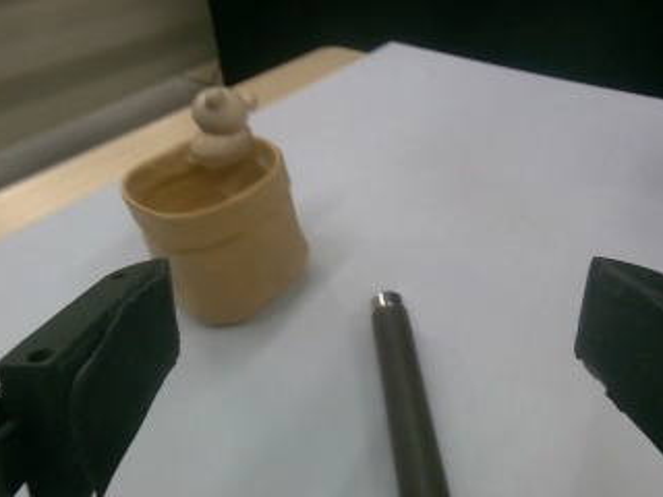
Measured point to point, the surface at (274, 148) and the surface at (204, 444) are 140 millimeters apart.
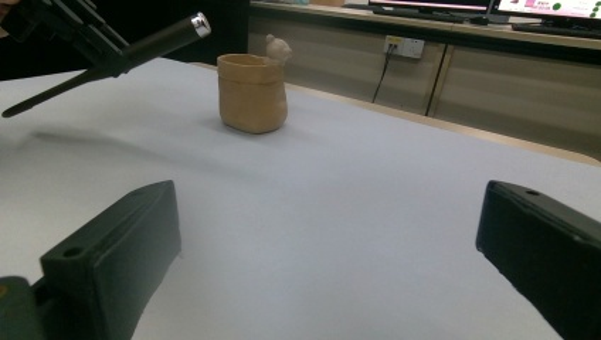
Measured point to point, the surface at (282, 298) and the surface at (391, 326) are 62 millimeters apart.
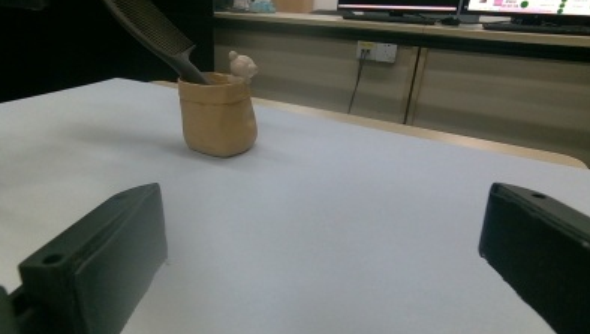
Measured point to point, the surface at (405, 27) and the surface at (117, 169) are 1210 millimeters apart.
